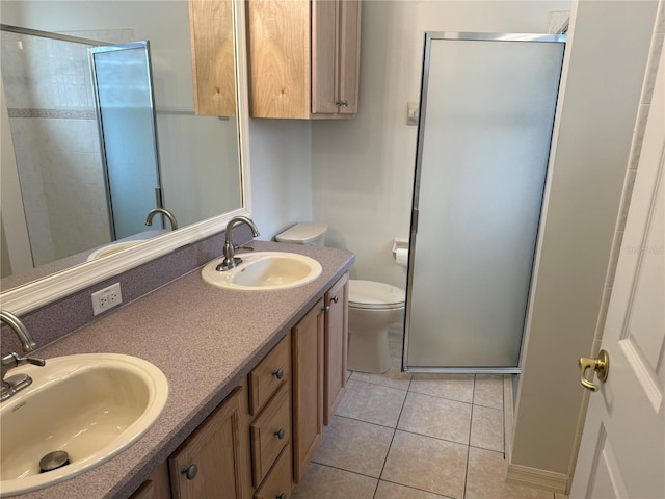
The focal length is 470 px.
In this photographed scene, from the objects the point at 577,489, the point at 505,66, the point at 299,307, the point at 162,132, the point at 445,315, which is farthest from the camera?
the point at 445,315

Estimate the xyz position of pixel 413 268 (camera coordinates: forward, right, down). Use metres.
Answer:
(2.51, 0.43, 0.10)

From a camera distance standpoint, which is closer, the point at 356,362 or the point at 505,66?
the point at 505,66

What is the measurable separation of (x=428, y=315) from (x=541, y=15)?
1.74 metres

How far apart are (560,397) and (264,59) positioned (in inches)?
74.7

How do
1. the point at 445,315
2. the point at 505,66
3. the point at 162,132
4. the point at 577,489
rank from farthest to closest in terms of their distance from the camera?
the point at 445,315
the point at 505,66
the point at 162,132
the point at 577,489

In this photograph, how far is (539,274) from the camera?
5.82ft

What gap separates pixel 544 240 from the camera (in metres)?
1.73

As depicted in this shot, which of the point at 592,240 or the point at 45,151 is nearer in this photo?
the point at 45,151

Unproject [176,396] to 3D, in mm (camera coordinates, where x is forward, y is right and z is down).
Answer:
(1026, -342, 322)

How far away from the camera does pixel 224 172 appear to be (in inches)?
84.4

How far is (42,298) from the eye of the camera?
48.1 inches

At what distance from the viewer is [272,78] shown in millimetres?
2109

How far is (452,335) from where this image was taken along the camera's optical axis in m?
2.65

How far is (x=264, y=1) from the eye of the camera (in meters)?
2.02

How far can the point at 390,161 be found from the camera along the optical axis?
296cm

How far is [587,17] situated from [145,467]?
176 cm

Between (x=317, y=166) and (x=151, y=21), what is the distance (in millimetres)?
1544

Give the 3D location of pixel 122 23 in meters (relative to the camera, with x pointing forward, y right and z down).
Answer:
(1.53, -0.69, -0.74)

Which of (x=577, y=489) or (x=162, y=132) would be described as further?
(x=162, y=132)

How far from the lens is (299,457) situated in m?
1.76

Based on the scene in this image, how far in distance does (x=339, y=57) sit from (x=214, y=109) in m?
0.75

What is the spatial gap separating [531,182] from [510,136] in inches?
9.8
